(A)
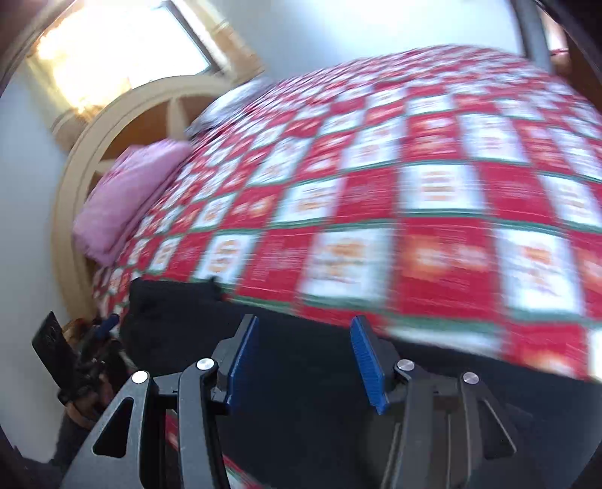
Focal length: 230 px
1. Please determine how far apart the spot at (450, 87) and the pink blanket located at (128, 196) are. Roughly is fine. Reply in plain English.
97 centimeters
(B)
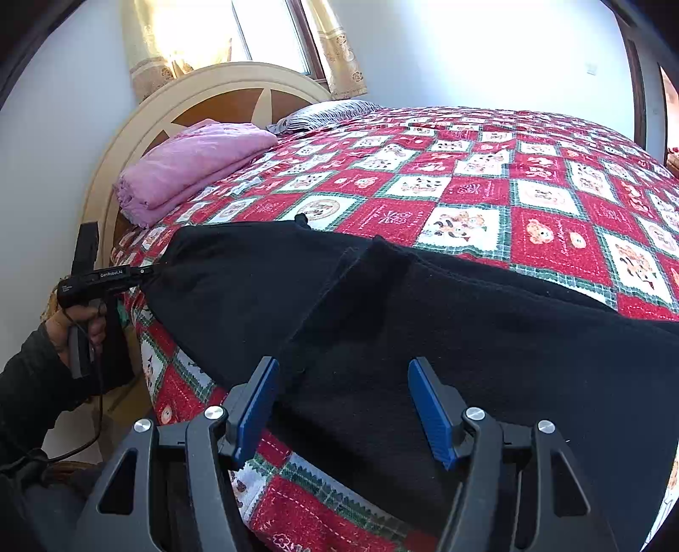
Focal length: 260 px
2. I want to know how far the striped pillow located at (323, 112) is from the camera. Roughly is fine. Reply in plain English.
Looks like 110 centimeters.
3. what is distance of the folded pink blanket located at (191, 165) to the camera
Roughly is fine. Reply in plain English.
Depth: 62 centimeters.
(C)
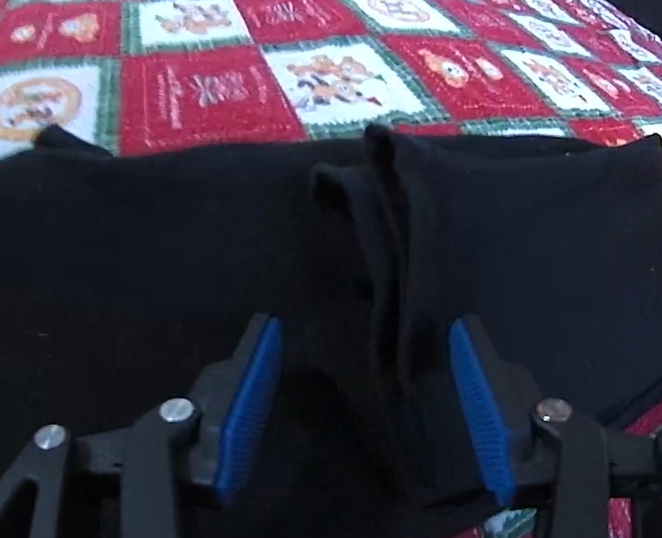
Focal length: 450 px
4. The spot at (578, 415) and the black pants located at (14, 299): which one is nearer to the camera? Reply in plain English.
The spot at (578, 415).
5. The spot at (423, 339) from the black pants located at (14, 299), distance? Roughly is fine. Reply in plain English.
Estimated: 13 centimeters.
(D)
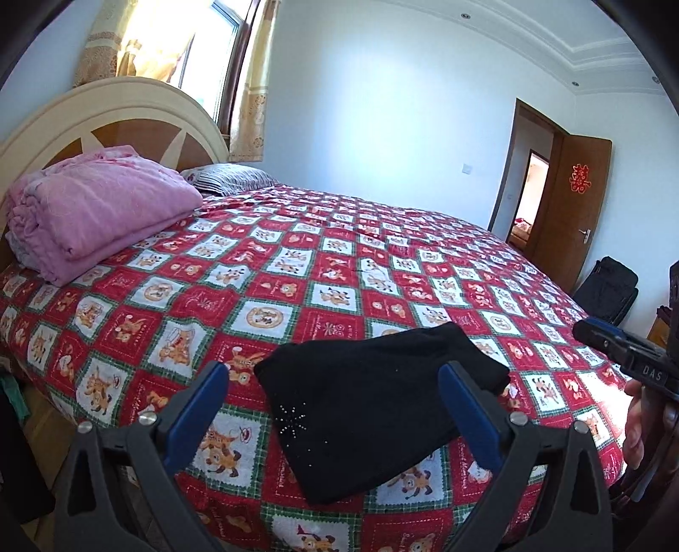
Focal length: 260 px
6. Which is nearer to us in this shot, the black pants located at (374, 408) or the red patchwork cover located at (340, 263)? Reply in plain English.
It looks like the black pants is nearer.
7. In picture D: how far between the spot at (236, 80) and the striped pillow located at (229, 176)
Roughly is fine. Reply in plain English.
Straight line: 101 centimeters.
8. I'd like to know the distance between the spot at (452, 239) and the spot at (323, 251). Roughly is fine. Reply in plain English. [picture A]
The distance is about 13 centimeters.
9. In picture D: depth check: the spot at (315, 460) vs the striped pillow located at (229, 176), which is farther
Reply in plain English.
It's the striped pillow located at (229, 176).
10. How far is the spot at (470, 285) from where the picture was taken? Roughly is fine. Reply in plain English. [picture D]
61 centimeters.
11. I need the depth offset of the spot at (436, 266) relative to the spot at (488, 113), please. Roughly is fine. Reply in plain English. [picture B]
Something like -57 centimeters.
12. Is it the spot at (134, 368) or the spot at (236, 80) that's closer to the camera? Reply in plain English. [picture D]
The spot at (134, 368) is closer to the camera.
